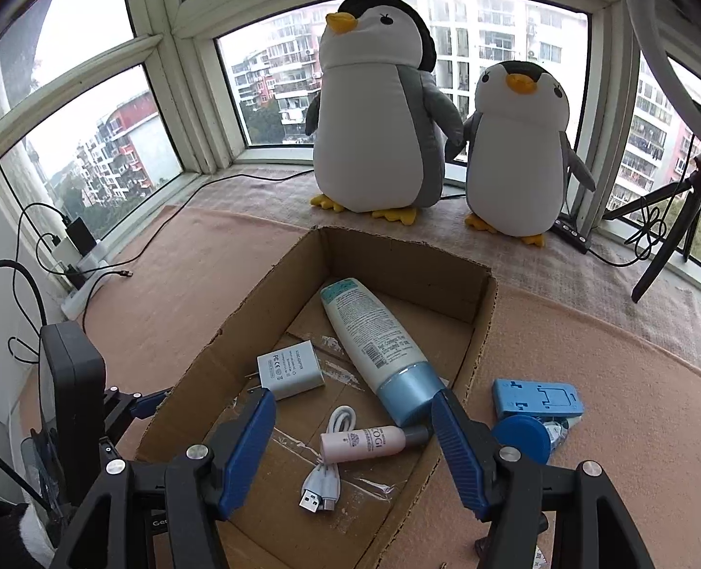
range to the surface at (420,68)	0.27 metres
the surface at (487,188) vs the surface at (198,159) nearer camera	the surface at (487,188)
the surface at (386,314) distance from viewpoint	0.23 metres
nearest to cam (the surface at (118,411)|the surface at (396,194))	the surface at (118,411)
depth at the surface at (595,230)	0.31 metres
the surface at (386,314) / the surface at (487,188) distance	0.20 metres
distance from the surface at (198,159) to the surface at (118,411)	0.58 metres
